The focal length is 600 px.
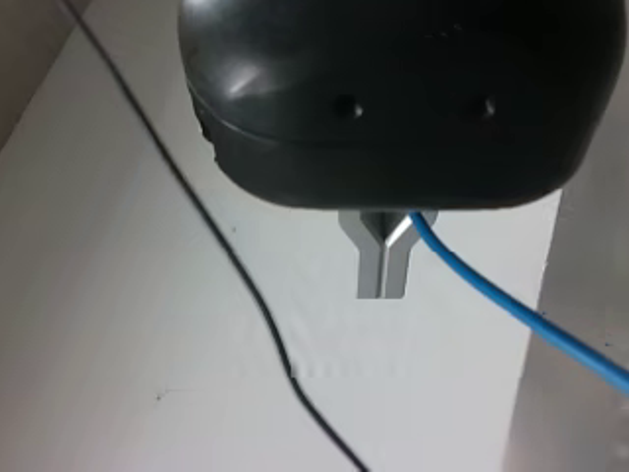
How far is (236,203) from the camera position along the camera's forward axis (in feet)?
1.517

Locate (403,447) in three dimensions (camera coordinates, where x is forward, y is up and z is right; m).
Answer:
(0.303, -0.109, 0.046)

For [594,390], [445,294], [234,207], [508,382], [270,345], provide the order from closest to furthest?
[594,390] → [508,382] → [445,294] → [270,345] → [234,207]

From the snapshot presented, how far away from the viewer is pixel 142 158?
21.60 inches

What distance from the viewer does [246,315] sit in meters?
0.401

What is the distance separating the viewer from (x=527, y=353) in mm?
295

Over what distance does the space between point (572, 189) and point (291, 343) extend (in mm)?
187

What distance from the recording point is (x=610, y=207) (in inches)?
12.34

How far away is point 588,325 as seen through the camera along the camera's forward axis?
28.8 cm

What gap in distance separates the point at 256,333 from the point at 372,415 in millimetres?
103

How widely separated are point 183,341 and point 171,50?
33.6cm

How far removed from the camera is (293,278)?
1.295 feet

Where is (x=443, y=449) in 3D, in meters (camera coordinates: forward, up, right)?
(0.293, -0.106, 0.064)

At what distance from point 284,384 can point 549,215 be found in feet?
0.601

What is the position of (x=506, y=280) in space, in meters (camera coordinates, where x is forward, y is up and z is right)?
(0.321, -0.024, 0.104)

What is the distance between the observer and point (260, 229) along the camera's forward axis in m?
0.433

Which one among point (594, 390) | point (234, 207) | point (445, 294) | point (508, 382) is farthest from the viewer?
point (234, 207)

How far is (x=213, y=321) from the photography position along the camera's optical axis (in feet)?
1.358

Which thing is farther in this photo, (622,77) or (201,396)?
(201,396)

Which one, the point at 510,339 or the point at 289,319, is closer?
the point at 510,339

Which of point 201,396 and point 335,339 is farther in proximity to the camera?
point 201,396

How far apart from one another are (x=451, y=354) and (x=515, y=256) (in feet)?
0.214

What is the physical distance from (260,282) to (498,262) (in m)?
0.161
